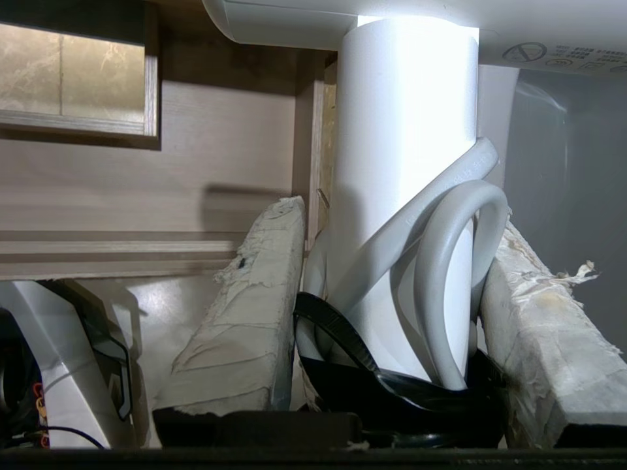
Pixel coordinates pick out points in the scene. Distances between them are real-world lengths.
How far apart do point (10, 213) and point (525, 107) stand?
1016 millimetres

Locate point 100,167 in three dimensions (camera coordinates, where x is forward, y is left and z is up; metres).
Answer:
(0.697, 0.336, 0.107)

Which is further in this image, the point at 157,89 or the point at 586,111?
the point at 586,111

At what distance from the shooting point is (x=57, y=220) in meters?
0.69

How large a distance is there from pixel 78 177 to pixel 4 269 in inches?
8.07

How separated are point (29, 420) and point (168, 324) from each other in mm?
316

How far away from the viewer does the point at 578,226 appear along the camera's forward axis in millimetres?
958

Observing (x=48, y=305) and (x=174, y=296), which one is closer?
(x=48, y=305)

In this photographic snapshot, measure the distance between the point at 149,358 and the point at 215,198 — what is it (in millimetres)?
476

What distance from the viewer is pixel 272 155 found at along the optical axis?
0.79 m

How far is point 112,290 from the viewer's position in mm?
967

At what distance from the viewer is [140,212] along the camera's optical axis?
72.8 centimetres

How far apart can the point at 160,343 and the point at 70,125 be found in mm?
587

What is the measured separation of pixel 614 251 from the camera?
0.89m

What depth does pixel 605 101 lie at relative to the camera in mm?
881

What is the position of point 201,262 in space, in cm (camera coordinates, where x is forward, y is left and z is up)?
(60.6, 15.5, -3.8)

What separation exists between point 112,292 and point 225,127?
47.7cm

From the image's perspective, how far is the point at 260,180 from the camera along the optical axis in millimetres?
790

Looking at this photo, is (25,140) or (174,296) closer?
(25,140)

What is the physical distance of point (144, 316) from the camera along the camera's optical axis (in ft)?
3.27

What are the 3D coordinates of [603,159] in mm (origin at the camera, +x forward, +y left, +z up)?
(898, -661, 172)
